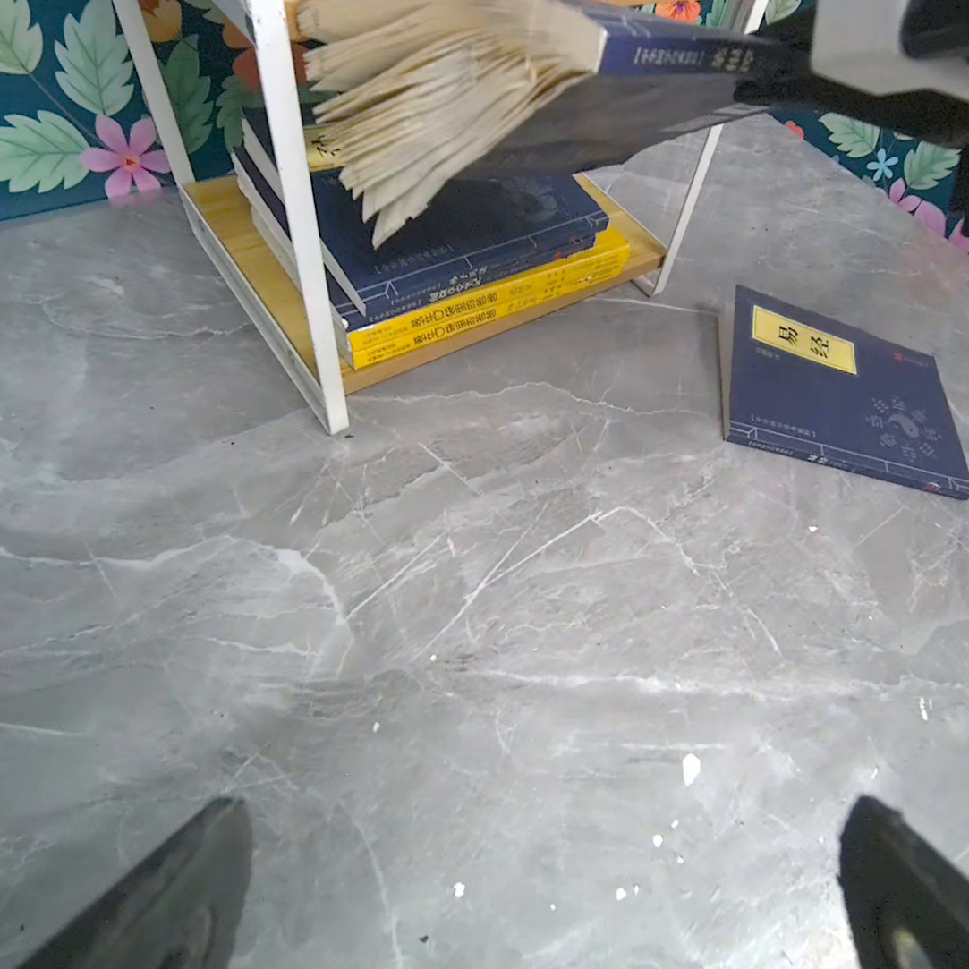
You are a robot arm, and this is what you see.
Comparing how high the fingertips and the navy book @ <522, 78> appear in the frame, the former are lower.
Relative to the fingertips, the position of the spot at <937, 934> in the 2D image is lower.
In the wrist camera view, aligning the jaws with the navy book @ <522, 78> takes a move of 0.2 in to the left and 4.2 in up.
